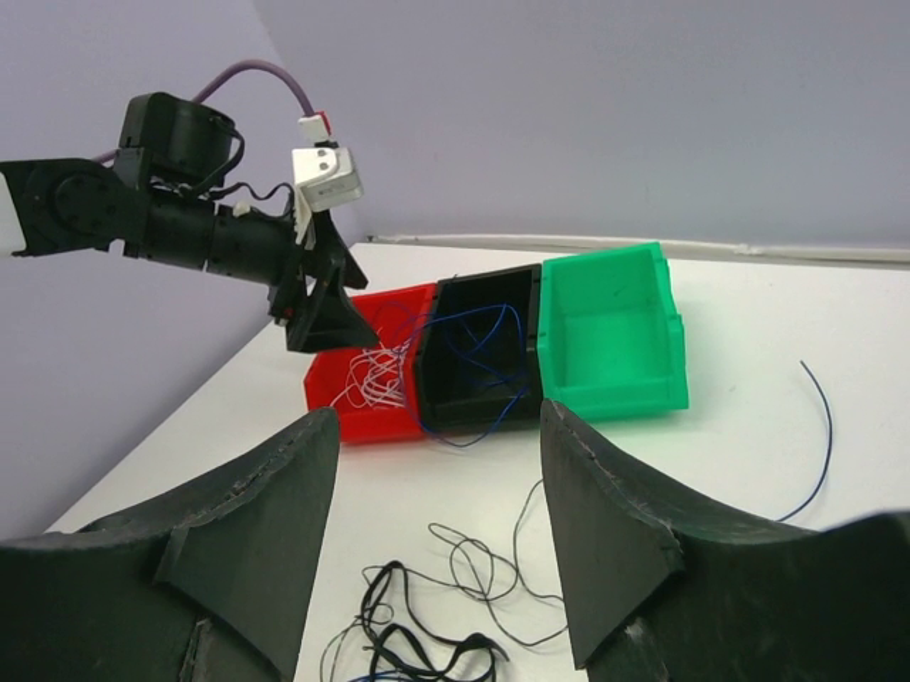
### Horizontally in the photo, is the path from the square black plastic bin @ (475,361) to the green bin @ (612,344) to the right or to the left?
right

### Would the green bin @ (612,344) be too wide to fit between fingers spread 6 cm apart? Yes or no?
yes

